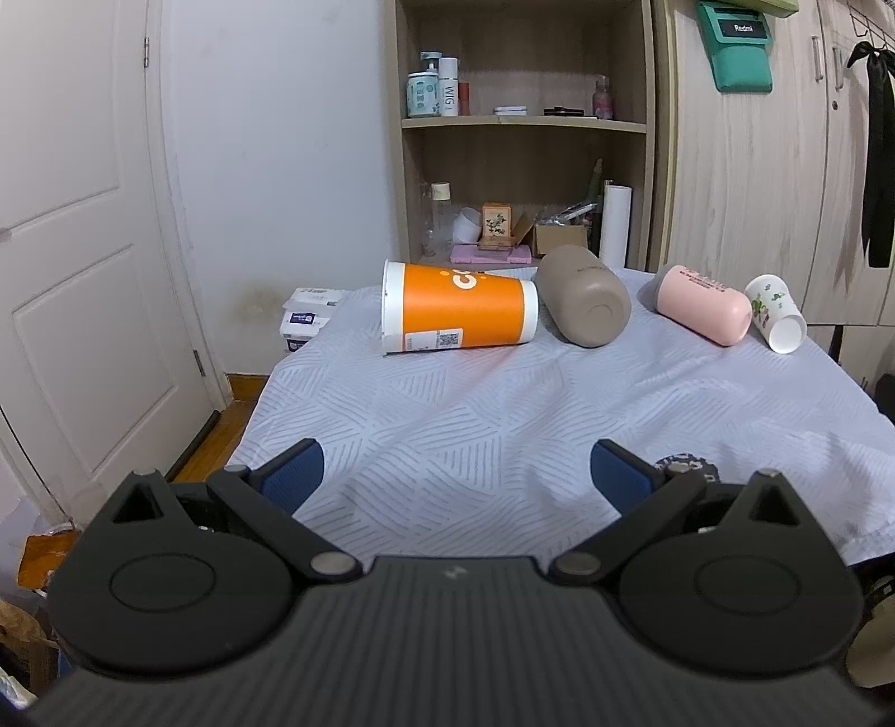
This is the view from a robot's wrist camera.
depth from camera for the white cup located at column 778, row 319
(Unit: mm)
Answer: 344mm, roughly.
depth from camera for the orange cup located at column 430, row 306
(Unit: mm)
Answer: 345mm, roughly.
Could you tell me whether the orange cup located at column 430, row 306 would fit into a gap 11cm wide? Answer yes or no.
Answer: yes
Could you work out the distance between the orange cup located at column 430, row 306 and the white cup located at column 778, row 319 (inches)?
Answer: It's about 14.4in.
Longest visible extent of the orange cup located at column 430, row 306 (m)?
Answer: Around 0.135m, longest side.
